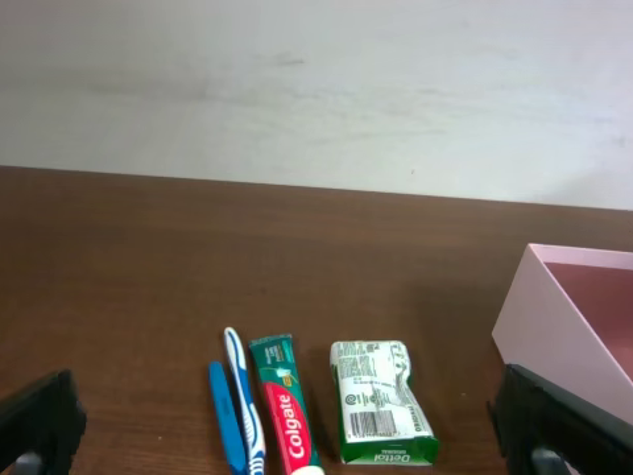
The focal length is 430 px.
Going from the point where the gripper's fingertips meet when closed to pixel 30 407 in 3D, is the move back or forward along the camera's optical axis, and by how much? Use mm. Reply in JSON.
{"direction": "back", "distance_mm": 21}

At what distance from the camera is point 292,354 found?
1.047ft

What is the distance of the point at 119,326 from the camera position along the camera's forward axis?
347 millimetres

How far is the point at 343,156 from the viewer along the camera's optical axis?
0.614 meters

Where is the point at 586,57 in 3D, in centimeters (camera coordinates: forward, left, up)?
(54.6, -33.3, 22.3)

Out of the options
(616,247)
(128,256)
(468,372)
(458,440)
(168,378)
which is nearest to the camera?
(458,440)

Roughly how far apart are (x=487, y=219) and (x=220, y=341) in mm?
402

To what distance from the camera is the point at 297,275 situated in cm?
43.4

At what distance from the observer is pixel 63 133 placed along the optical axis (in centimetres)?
60.0

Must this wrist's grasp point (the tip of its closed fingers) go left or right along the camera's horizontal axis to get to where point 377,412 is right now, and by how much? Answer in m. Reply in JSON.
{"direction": "right", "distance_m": 0.043}

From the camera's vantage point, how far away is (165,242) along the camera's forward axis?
0.467 m

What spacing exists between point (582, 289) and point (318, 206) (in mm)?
324

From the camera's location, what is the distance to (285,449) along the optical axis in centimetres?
24.8

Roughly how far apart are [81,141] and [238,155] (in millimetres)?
232

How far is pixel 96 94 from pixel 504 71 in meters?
0.542

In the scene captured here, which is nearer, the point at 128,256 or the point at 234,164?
the point at 128,256

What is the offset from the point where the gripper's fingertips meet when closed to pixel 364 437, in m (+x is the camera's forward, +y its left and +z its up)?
(0.151, -0.034, -0.080)

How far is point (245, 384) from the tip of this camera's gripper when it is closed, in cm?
21.5

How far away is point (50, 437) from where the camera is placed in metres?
0.080

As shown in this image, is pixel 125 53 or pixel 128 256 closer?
pixel 128 256

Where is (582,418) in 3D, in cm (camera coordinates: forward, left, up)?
(7.1, -4.3, -2.9)

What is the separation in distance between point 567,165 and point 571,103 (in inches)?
3.44

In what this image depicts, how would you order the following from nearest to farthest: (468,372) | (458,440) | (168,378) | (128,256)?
1. (458,440)
2. (168,378)
3. (468,372)
4. (128,256)

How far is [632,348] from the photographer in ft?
1.234

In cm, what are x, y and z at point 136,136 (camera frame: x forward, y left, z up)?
(60.1, 26.0, 14.5)

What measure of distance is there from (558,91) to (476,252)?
0.249 meters

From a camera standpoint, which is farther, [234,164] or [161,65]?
[234,164]
